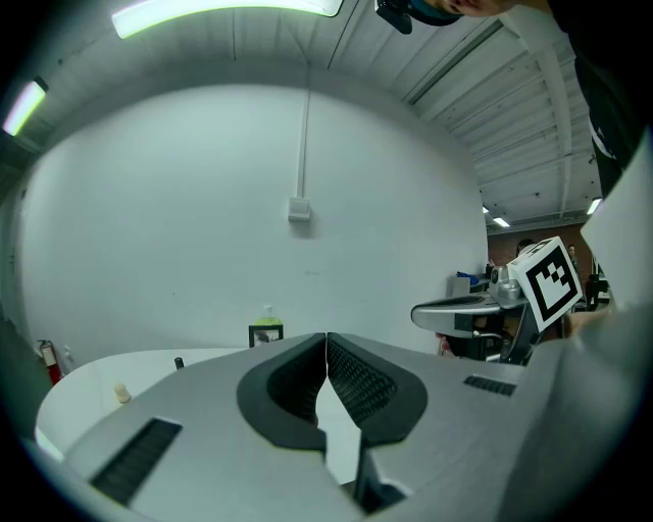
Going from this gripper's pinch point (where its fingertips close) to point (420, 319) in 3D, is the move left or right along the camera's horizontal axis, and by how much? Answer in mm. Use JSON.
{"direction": "right", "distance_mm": 102}

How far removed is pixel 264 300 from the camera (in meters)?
0.603

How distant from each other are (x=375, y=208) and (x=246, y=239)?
650mm

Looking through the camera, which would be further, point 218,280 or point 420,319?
point 218,280

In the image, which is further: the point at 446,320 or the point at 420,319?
the point at 420,319

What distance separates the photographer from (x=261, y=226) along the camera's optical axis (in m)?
0.611

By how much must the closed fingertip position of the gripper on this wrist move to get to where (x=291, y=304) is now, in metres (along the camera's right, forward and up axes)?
(-0.161, 0.525, -0.144)

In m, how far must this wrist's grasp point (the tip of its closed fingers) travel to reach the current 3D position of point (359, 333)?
0.715

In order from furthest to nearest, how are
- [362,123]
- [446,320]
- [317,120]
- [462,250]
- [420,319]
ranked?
[462,250] > [362,123] > [317,120] > [420,319] > [446,320]

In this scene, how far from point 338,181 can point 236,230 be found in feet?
1.728

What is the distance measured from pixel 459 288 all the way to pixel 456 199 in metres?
0.770

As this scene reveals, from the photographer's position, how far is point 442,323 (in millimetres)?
139

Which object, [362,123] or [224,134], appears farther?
[362,123]

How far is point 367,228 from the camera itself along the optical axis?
0.759 metres

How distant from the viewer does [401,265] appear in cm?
81.8

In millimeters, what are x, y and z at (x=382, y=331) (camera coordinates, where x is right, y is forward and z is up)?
(299, 766, -401)

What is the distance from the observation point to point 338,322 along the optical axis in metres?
0.693

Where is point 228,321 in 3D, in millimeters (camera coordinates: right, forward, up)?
(-412, 551, -264)

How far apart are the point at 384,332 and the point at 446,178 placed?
130.7 cm

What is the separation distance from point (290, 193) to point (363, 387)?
2.336 ft

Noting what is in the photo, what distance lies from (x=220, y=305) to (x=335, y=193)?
71.7 centimetres

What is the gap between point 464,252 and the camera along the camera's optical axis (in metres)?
1.049

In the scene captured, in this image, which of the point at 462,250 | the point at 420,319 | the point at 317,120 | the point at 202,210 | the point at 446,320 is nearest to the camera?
the point at 446,320

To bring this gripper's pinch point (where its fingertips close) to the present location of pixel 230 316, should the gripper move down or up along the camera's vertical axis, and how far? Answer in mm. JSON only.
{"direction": "down", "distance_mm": 189}

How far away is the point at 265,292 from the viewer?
0.606m

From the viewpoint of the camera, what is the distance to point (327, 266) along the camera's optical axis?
0.689 metres

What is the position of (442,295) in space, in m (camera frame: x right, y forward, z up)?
(0.816, 0.931, -0.262)
